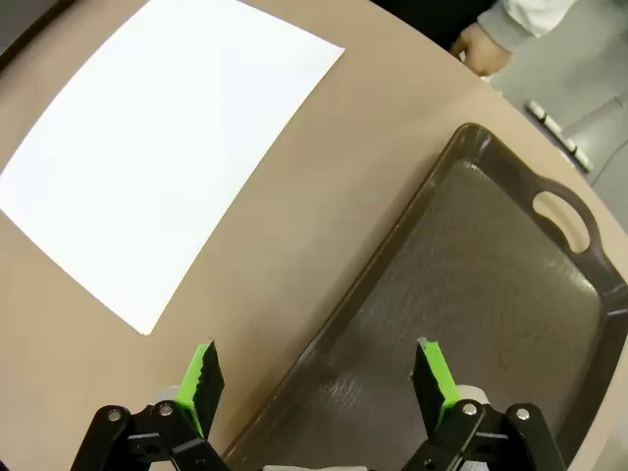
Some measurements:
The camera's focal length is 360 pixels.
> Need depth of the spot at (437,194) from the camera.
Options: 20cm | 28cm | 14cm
28cm
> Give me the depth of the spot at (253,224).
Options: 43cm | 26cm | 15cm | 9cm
26cm
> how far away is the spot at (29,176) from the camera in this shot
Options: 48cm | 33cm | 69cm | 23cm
23cm
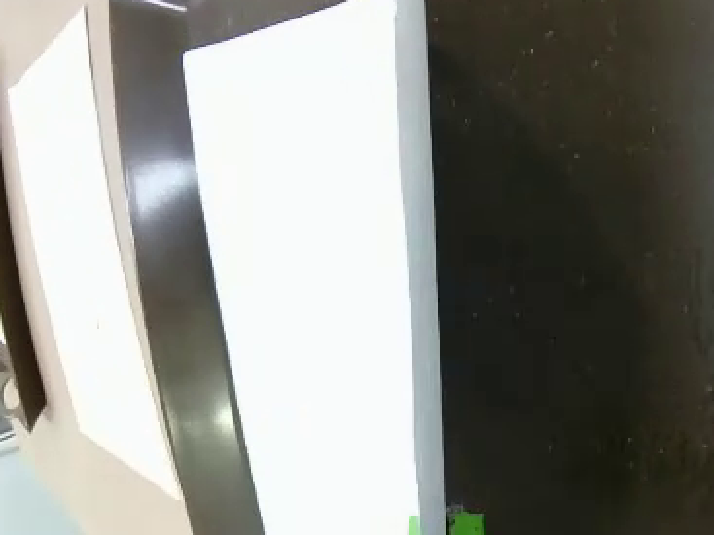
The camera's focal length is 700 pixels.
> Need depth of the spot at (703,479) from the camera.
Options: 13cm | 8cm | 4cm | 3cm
13cm
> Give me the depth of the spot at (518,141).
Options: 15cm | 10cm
15cm
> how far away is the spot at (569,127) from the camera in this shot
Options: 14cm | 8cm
14cm
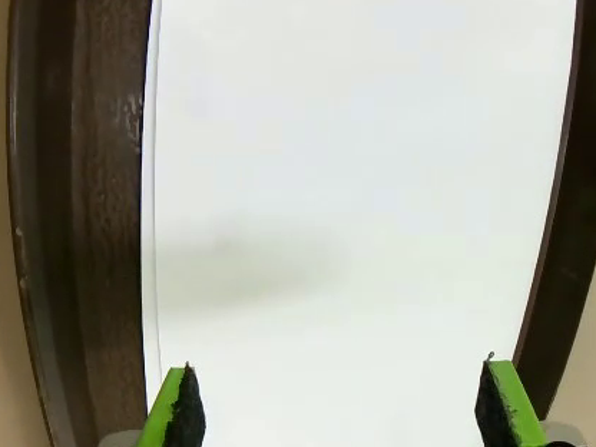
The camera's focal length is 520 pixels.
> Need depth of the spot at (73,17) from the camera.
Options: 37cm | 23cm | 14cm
14cm
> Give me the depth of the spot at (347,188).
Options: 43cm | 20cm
20cm
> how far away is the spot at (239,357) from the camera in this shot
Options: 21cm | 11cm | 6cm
21cm
